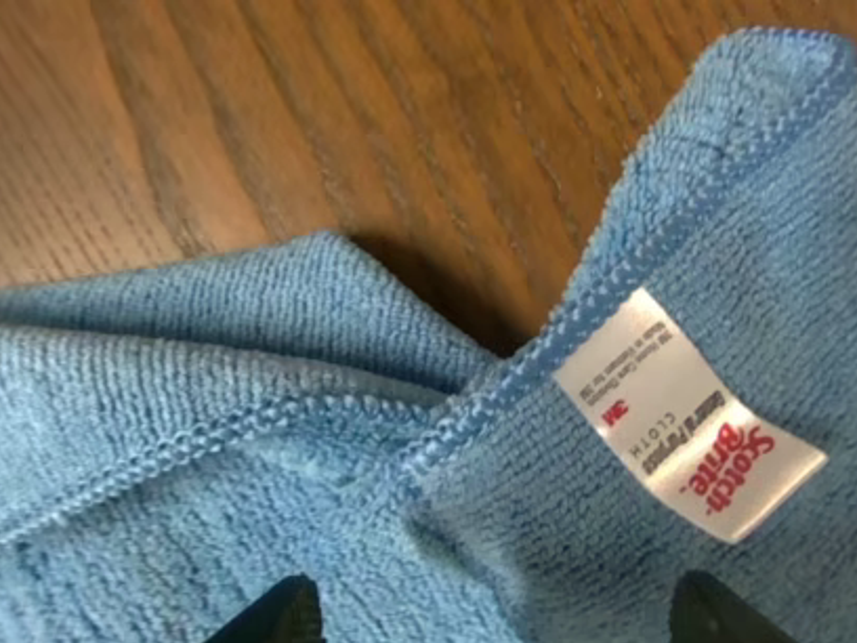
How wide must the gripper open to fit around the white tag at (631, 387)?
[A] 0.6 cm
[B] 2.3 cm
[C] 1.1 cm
B

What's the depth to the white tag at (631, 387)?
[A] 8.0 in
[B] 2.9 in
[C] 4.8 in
C

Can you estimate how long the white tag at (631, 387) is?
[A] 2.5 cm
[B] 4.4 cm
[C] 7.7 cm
B

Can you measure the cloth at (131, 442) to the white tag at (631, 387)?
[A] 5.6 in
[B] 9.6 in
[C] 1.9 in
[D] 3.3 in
D

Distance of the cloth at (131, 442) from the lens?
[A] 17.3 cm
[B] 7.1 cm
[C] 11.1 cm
C

